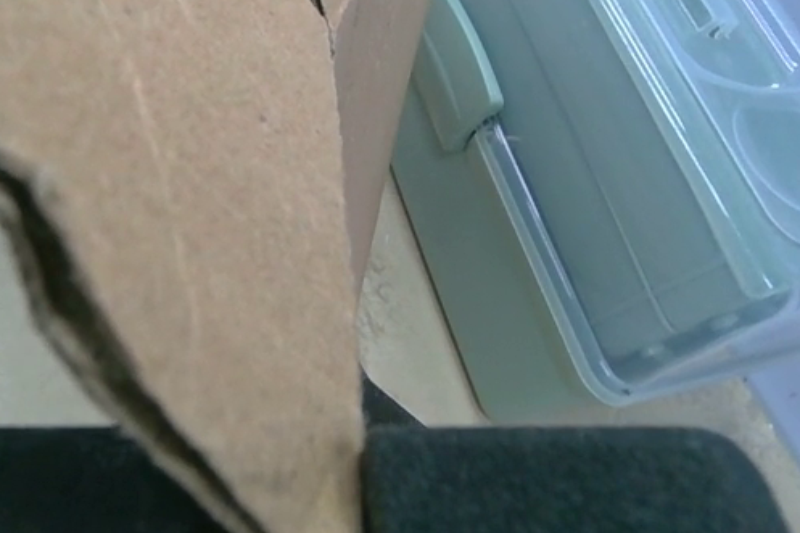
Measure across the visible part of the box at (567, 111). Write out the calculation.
True size: about 26.4 cm
Edge pixels: (401, 192), (779, 9)
Size in pixels = sqrt((779 - 401)^2 + (192 - 9)^2) = 420 px
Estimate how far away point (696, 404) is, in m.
0.54
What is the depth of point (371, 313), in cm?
45.5
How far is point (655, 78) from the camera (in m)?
0.34
